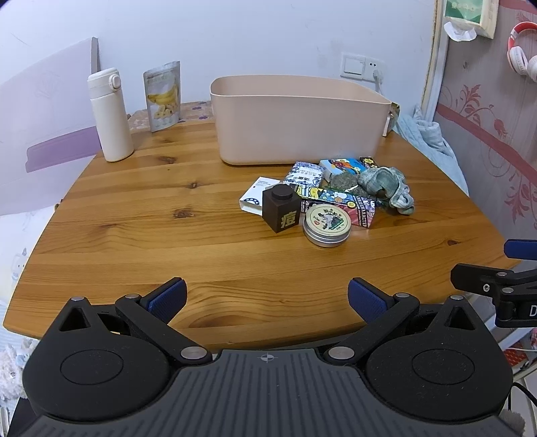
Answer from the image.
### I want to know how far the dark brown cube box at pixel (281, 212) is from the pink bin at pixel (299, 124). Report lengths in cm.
About 15.1 cm.

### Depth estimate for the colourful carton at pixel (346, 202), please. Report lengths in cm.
About 29.3 cm.

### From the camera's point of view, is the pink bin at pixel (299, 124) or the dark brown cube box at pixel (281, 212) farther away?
The pink bin.

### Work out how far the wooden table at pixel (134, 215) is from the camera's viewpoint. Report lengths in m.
About 0.301 m.

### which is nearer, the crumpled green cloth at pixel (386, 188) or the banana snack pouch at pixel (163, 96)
The crumpled green cloth.

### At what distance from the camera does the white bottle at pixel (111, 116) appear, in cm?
About 36.0 cm.

